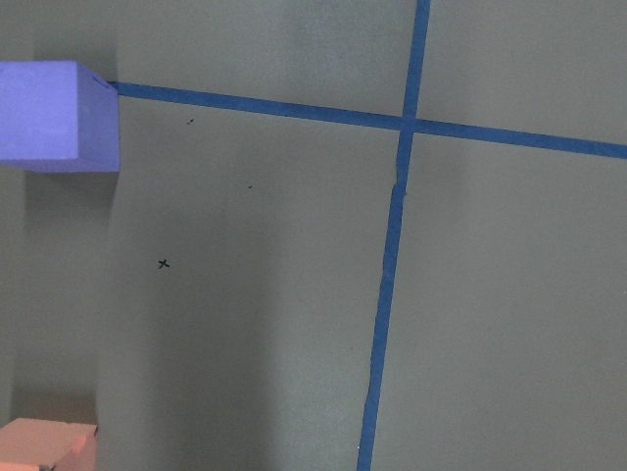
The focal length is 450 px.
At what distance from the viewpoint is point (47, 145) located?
27.3 cm

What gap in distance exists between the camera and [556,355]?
0.338 metres

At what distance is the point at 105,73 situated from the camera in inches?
13.09

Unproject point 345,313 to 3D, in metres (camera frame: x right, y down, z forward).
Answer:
(0.023, 0.059, 0.336)

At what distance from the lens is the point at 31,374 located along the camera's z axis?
33.4 cm

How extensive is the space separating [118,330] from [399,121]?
25.8 centimetres

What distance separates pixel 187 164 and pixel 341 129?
0.116 metres

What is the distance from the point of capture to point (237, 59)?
1.093 ft

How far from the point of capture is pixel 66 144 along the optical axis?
273 mm

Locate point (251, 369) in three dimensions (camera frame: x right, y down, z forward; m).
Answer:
(-0.047, 0.100, 0.336)

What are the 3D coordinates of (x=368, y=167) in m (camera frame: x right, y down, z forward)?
(0.040, -0.049, 0.335)

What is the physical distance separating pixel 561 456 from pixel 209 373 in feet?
0.891

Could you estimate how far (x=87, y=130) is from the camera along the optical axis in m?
0.286

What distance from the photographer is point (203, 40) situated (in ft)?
1.092

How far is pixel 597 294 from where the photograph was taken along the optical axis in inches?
13.30

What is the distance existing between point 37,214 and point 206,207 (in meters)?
0.124

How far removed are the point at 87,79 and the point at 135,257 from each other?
4.91 inches

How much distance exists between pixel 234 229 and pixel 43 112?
140mm
